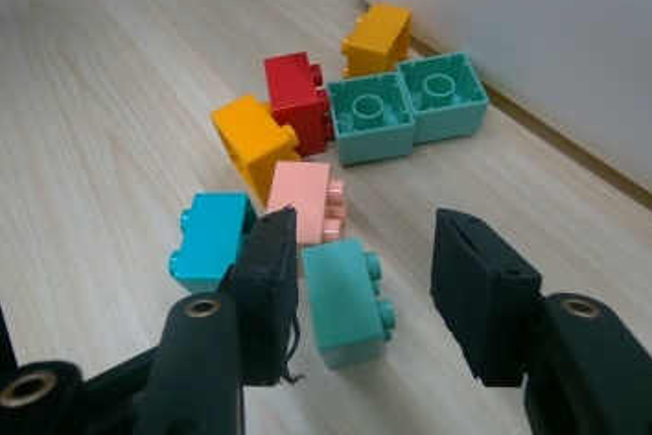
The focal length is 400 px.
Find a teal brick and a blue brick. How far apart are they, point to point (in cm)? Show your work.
Teal brick: at (347, 301), depth ≈ 11.5 cm
Blue brick: at (212, 235), depth ≈ 13.0 cm
Difference in the image plane ≈ 4.7 cm
Depth difference = 13.0 - 11.5 = 1.5 cm
Total distance = √(difference in the image plane² + depth difference²) = √(4.7² + 1.5²) = 4.9 cm
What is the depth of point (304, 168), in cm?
13.9
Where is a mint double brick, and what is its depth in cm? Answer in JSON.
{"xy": [402, 109], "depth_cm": 16.6}
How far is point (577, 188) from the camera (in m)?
0.163
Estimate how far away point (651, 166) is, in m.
0.142
